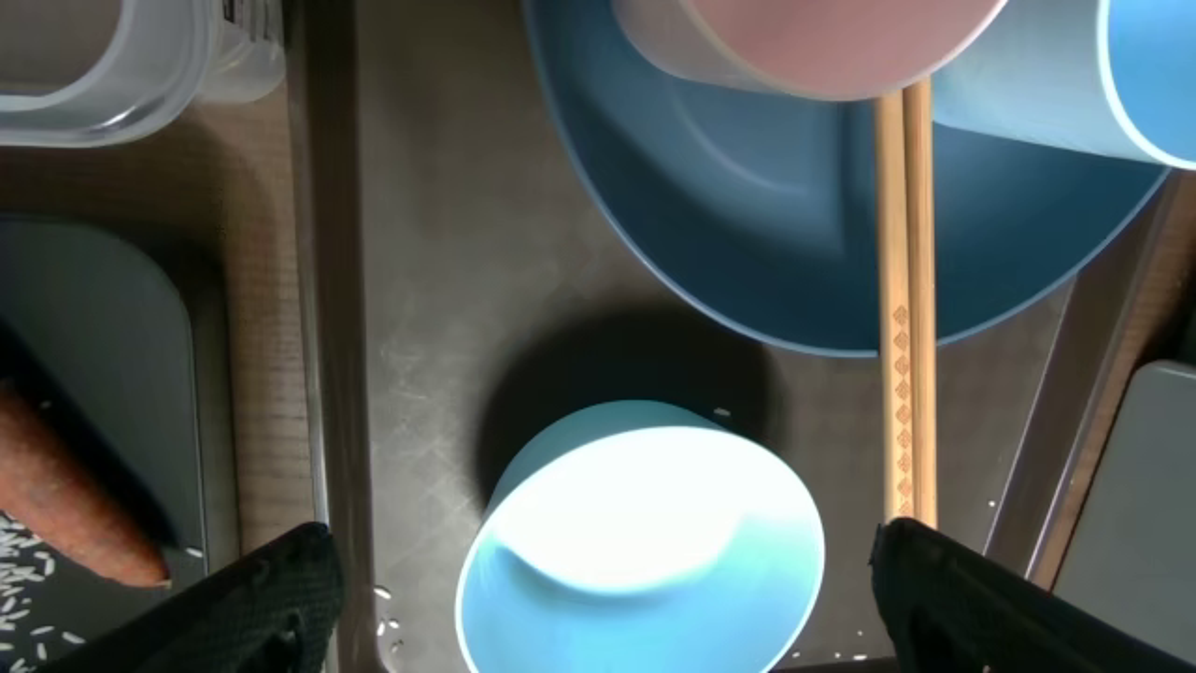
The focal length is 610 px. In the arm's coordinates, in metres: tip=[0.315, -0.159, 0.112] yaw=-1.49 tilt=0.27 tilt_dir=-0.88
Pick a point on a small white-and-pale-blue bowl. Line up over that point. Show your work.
Small white-and-pale-blue bowl: pixel (645, 559)
Going straight down, the gripper lands at: (524, 334)
Offset right in the picture ≈ 0.046 m
Offset up in the picture ≈ -0.097 m
Picture right, in the arm's axes = (cos(yaw), sin(yaw)) = (cos(-1.49), sin(-1.49)) = (0.081, -0.997)
Picture up, in the arm's axes = (-sin(yaw), cos(yaw)) = (0.997, 0.081)
Move = offset right × picture right + offset up × picture up = 0.046 × (0.081, -0.997) + (-0.097) × (0.997, 0.081) = (-0.093, -0.054) m
Target = tip + move = (0.315, -0.159) + (-0.093, -0.054) = (0.222, -0.213) m
Length of the move = √((-0.093)² + (-0.054)²) = 0.108 m
Lined up already (within 0.02 m)? 0.108 ≥ 0.02, so no
